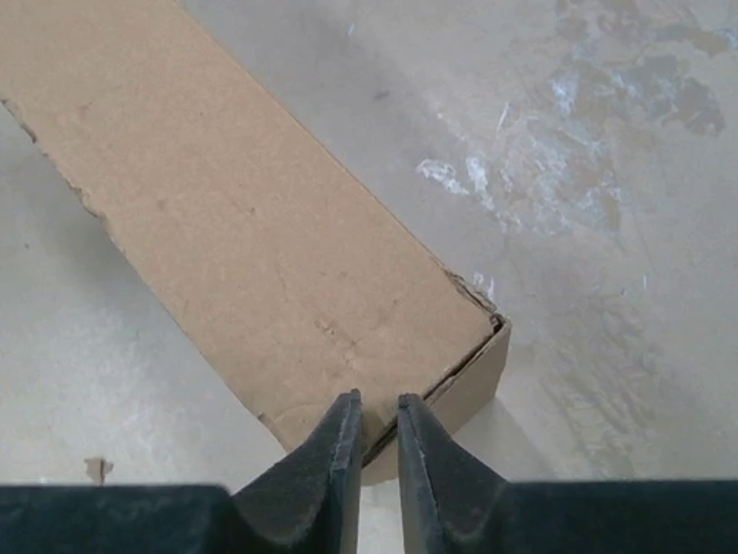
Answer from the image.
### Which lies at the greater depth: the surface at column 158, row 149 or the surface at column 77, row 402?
The surface at column 77, row 402

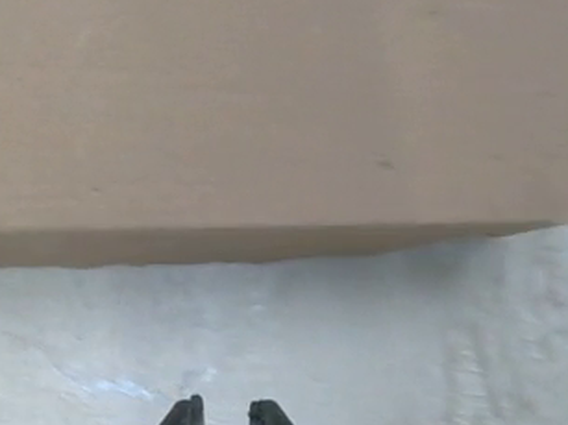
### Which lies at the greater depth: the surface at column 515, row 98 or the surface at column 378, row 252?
The surface at column 378, row 252

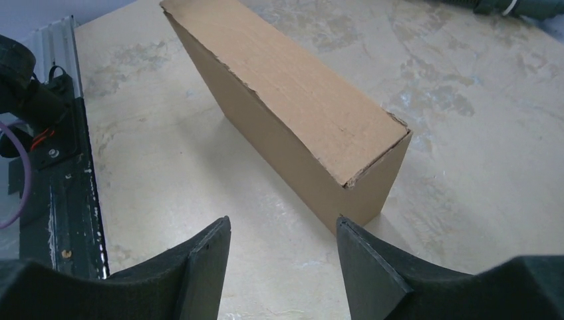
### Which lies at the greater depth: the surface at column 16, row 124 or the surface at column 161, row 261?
The surface at column 16, row 124

